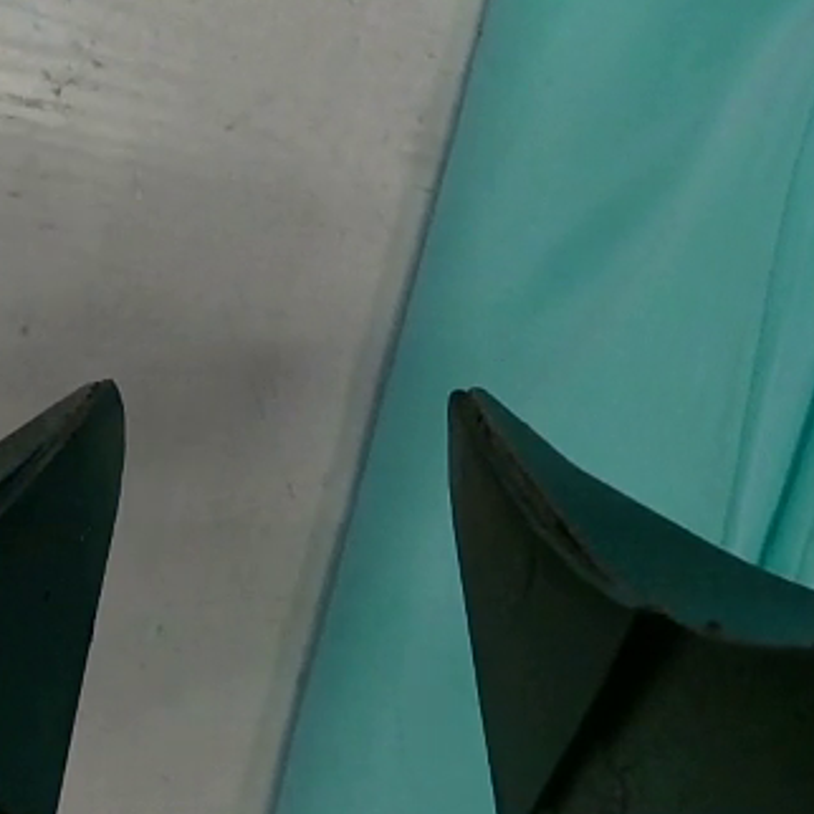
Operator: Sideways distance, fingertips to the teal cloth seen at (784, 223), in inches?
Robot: The left/right displacement of the teal cloth seen at (784, 223) relative to the tool tip is 5.0 inches right.
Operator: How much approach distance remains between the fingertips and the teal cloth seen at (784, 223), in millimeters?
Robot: Measured along the approach axis, the fingertips are short of the teal cloth seen at (784, 223) by 103 millimeters.
